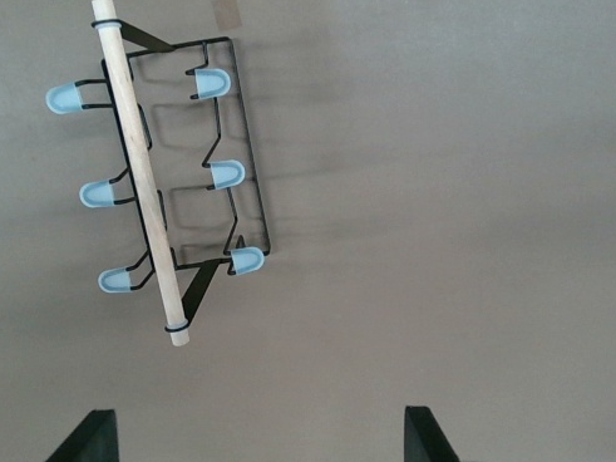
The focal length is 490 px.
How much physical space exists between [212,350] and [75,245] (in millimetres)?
194

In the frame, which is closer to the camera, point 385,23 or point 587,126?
point 385,23

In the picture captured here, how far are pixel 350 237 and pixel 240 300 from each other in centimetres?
14.3

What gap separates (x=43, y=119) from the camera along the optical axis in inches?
19.34

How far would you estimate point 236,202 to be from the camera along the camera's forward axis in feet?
1.707

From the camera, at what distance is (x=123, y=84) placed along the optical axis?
320mm

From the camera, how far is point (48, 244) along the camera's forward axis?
0.524 m

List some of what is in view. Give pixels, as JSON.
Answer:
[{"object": "holder", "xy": [207, 162]}]

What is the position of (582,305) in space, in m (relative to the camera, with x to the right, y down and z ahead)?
(0.316, 0.086, 0.565)

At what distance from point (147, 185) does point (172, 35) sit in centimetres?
21.2

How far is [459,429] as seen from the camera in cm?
60.1

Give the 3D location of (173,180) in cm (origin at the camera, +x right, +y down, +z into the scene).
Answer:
(-14.3, -5.4, 51.1)

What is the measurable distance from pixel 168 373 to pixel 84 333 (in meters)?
0.107

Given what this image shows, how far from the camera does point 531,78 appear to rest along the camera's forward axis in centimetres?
49.9

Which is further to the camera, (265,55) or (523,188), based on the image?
(523,188)

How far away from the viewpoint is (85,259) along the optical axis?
0.530 meters

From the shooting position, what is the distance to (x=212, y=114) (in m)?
0.497
